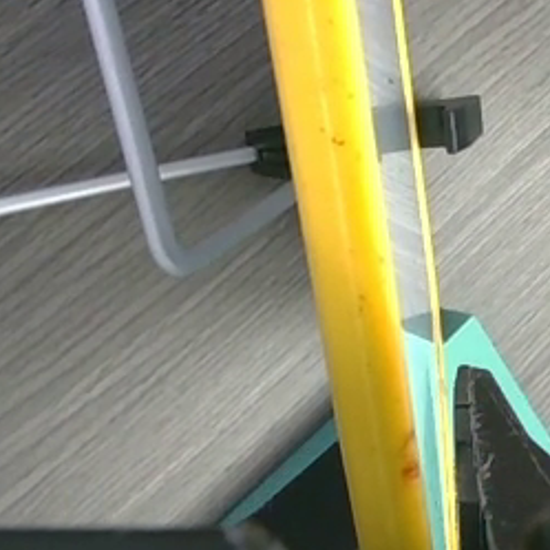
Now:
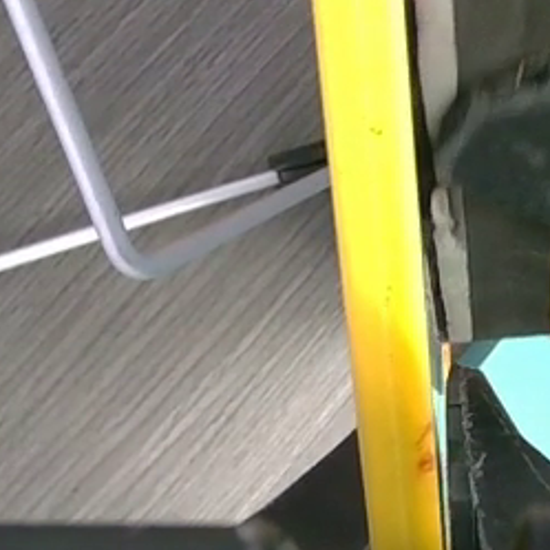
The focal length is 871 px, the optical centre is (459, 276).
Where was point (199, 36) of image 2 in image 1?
out of view
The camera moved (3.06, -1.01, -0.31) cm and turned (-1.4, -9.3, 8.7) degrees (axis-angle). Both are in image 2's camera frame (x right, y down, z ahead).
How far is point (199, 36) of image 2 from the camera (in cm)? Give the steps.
In image 1: out of view, so can't triangulate
Depth ≈ 25.8 cm
